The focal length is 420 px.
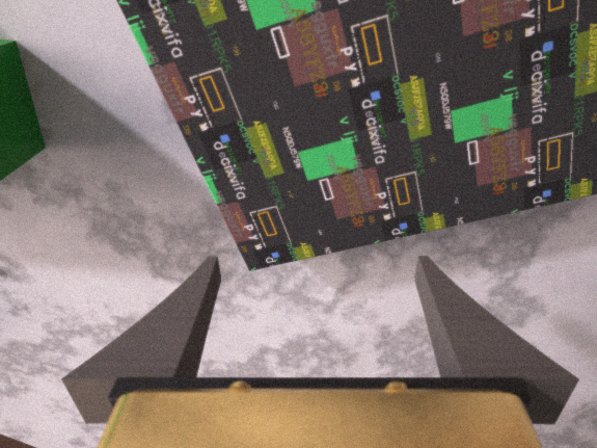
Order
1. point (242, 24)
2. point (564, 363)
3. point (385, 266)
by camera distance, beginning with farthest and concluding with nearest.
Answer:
point (564, 363), point (385, 266), point (242, 24)

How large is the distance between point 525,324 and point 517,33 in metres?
0.180

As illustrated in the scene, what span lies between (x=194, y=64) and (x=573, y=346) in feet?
0.877

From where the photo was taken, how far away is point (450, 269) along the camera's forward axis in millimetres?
224

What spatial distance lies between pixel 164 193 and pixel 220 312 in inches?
3.25

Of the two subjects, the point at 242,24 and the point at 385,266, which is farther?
the point at 385,266

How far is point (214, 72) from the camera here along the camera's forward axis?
0.140 m

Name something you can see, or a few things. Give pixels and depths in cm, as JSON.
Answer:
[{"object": "box", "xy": [392, 95], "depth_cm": 14.1}]

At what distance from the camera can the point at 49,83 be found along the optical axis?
17.8 cm

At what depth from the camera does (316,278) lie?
0.759 feet

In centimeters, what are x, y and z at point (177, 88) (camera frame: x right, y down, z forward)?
(-4.1, -4.6, 14.3)

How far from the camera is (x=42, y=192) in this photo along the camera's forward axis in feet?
0.685

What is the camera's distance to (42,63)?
0.174 meters

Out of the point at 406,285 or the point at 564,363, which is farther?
the point at 564,363

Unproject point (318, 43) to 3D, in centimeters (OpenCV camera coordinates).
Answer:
(0.6, -5.8, 13.3)

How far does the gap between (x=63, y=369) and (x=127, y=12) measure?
0.249 m

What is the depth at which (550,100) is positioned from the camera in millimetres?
139

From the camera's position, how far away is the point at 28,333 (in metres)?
0.267
